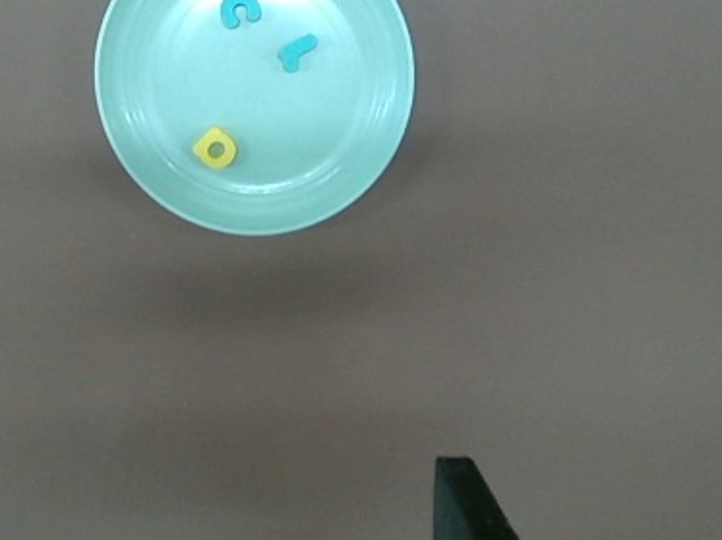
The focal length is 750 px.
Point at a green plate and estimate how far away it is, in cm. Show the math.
Pixel: (254, 31)
Endpoints: (95, 74), (413, 74)
Span in the image = 413 - 95 = 318 px
True span ≈ 19.6 cm
Depth = focal length * true span / span in the image = 750 * 19.6 / 318 = 46.2 cm
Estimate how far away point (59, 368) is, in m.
0.54
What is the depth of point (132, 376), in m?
0.54
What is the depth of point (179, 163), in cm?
49.1
